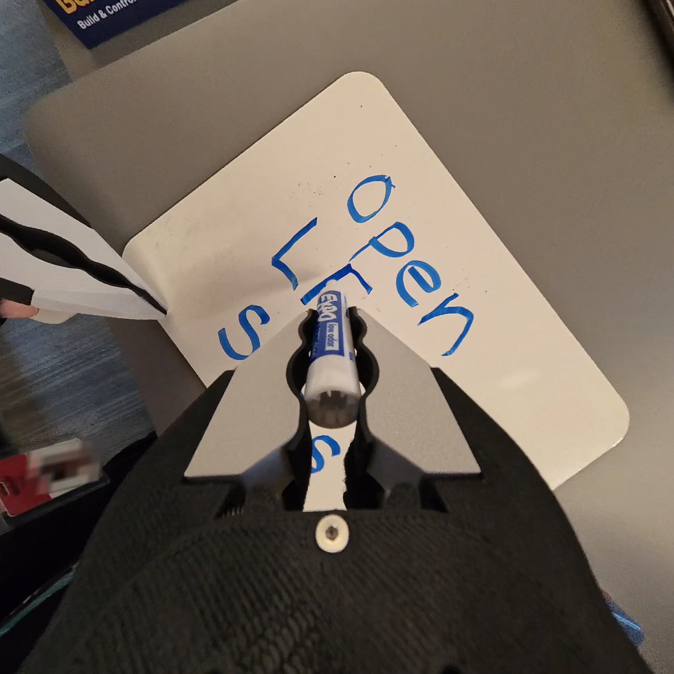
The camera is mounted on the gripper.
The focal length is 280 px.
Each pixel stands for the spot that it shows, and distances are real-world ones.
Q1. What is the Euclidean distance between the spot at pixel (177, 99) and the spot at pixel (142, 205)?
A1. 8 cm.

Q2. Does the camera see the spot at pixel (341, 136) from a shorter distance than the spot at pixel (484, 488)? Answer yes or no.
A2. No.

Q3. 30 cm — is the spot at pixel (43, 579) closer than that to the camera? Answer yes or no.
A3. No.

Q4. Tell me the distance between the spot at pixel (341, 136) and the spot at pixel (43, 579).
A4. 77 cm.

Q5. Tell me the distance from the viewpoint to the spot at pixel (142, 205).
A5. 21 cm.

